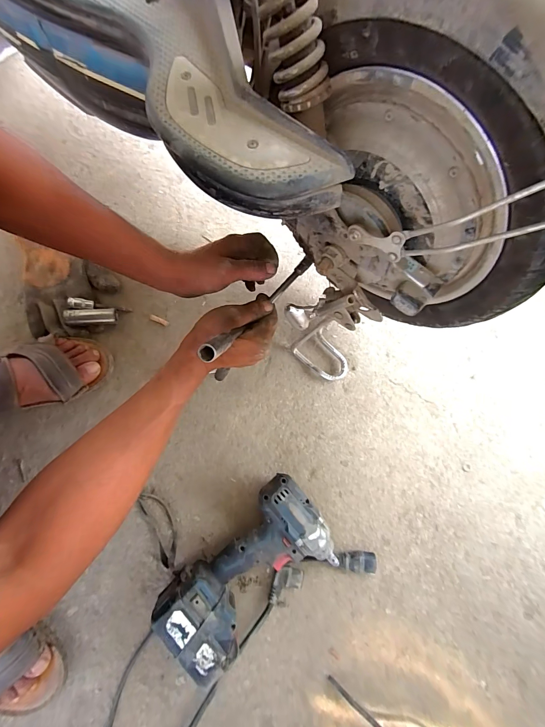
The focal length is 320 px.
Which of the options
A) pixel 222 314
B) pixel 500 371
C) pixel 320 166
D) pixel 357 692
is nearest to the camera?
pixel 320 166

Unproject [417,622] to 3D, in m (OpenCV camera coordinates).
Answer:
(0.204, 0.363, 0.447)

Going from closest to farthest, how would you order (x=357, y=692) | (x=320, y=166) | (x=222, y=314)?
(x=320, y=166), (x=222, y=314), (x=357, y=692)

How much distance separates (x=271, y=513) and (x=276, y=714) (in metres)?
0.251

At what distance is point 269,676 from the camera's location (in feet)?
1.409

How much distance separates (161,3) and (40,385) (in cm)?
46.9

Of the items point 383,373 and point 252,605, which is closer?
point 252,605

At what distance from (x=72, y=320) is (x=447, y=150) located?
54.0cm

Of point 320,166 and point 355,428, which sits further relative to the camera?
point 355,428

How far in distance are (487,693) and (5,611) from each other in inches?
22.84

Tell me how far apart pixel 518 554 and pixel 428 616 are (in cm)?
16.4

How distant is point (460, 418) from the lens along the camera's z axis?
530mm

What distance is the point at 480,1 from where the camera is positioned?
176 mm

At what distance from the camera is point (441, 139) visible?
0.825 feet

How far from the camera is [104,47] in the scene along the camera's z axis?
0.323m

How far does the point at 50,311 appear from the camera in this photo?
20.80 inches

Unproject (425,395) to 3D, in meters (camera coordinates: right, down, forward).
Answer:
(0.258, 0.055, 0.537)

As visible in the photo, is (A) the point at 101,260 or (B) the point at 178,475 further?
(B) the point at 178,475

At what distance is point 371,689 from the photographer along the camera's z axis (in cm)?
42.6

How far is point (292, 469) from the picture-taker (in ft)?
1.662

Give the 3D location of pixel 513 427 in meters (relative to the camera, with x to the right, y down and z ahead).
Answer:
(0.397, 0.106, 0.525)

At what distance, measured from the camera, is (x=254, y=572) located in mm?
466

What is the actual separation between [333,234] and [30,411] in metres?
0.513
